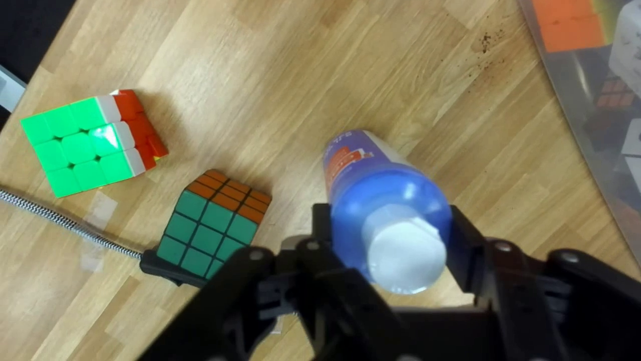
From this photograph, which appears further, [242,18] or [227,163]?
[227,163]

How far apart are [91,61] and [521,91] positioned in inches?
12.44

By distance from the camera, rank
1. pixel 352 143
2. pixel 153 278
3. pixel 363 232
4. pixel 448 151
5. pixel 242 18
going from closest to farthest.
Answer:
1. pixel 363 232
2. pixel 352 143
3. pixel 242 18
4. pixel 448 151
5. pixel 153 278

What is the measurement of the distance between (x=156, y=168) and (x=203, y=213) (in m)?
0.082

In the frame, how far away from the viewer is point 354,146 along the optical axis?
203 millimetres

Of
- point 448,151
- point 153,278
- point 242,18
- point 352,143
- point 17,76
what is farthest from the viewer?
point 17,76

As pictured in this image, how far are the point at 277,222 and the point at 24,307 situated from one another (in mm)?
245

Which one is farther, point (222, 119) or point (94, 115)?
point (222, 119)

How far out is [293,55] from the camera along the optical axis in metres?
0.265

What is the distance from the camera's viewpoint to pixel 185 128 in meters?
0.280

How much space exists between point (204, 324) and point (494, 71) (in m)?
0.261

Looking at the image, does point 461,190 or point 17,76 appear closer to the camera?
point 461,190

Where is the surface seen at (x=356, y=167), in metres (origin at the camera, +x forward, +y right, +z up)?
(0.160, 0.016, 0.006)

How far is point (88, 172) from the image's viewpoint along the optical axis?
23.4 cm

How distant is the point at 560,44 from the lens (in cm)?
23.5

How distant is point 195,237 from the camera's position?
241 mm

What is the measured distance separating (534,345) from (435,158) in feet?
0.718

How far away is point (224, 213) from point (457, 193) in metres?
0.178

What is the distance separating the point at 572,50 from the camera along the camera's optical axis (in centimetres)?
22.7

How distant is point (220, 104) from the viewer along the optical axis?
275 mm

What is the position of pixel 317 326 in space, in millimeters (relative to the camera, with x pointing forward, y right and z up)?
(108, -1, -42)

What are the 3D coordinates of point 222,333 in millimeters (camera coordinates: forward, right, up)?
(85, -23, -35)

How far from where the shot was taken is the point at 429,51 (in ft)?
0.861
